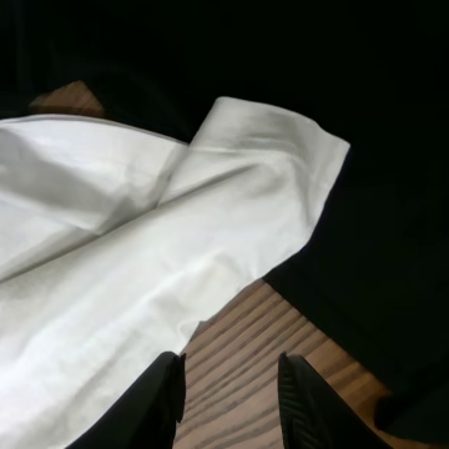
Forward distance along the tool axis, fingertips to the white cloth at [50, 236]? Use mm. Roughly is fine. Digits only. 138
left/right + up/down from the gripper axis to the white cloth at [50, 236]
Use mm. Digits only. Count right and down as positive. -106, 33
